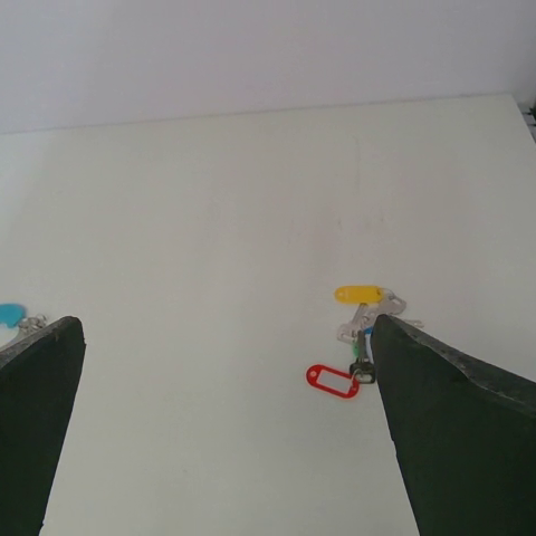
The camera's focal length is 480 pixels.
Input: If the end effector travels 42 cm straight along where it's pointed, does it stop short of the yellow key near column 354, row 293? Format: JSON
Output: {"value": false}
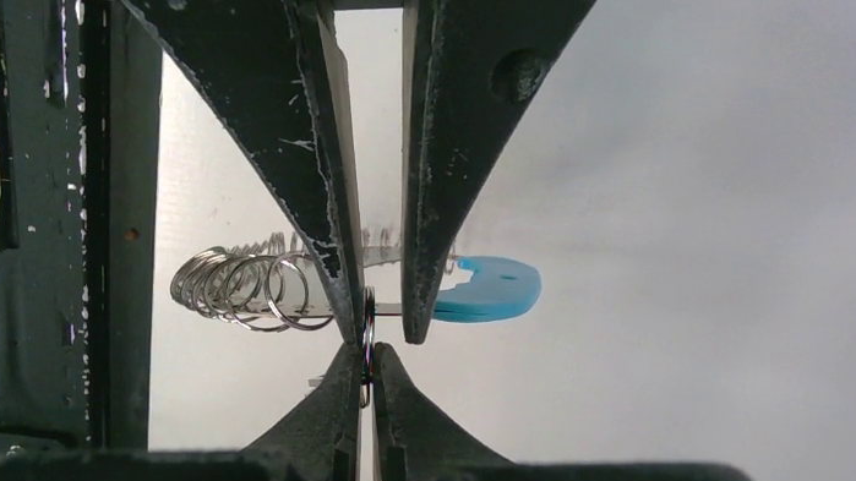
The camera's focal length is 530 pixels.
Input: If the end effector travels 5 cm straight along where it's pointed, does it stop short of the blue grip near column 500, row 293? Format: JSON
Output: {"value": false}
